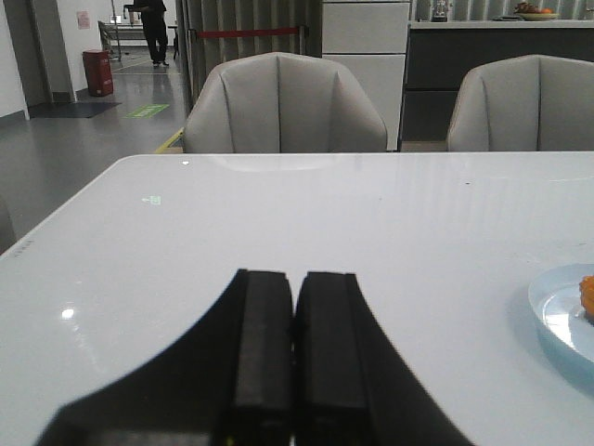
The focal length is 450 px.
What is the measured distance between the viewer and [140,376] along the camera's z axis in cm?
7.1

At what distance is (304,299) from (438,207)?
23.39 inches

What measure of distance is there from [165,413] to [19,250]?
23.29 inches

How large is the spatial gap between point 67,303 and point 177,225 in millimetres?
193

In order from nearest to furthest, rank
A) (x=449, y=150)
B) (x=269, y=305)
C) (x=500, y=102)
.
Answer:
1. (x=269, y=305)
2. (x=449, y=150)
3. (x=500, y=102)

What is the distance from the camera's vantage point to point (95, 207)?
0.682 metres

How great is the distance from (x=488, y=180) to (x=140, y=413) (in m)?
0.785

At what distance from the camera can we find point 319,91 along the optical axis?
1155 millimetres

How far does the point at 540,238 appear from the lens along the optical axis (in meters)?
0.568

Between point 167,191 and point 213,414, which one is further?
point 167,191

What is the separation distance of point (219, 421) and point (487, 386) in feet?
1.100

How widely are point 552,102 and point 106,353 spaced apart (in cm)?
108.3

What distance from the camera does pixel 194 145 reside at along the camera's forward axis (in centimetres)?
106.8

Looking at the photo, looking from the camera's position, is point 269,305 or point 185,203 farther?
point 185,203

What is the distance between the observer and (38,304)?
0.454 metres

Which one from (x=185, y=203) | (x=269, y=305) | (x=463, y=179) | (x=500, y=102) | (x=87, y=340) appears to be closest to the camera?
(x=269, y=305)

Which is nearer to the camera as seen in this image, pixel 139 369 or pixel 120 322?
pixel 139 369

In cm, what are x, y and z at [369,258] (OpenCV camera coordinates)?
(8.3, 6.5, 52.6)

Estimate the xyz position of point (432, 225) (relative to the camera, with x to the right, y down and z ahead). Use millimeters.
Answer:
(179, 31, 608)

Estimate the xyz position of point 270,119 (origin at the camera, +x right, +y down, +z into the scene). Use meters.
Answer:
(-0.071, -0.216, 1.185)

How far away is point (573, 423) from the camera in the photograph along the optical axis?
0.311 m

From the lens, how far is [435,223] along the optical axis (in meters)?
0.611

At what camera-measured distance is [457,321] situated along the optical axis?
0.416m
